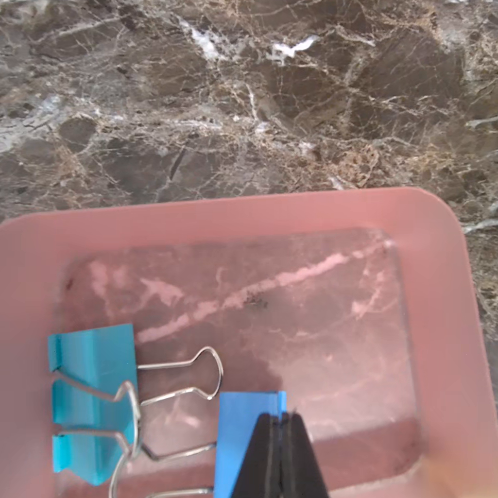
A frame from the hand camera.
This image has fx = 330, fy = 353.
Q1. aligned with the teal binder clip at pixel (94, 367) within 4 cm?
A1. no

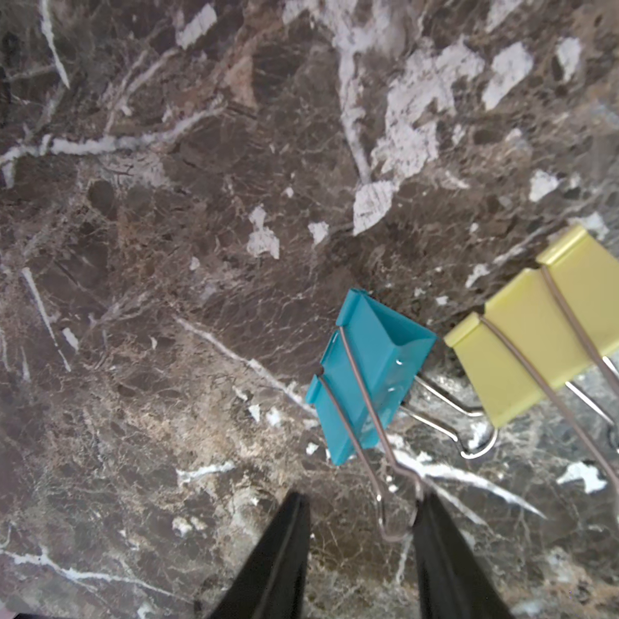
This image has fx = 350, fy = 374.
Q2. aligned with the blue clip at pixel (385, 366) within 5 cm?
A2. yes

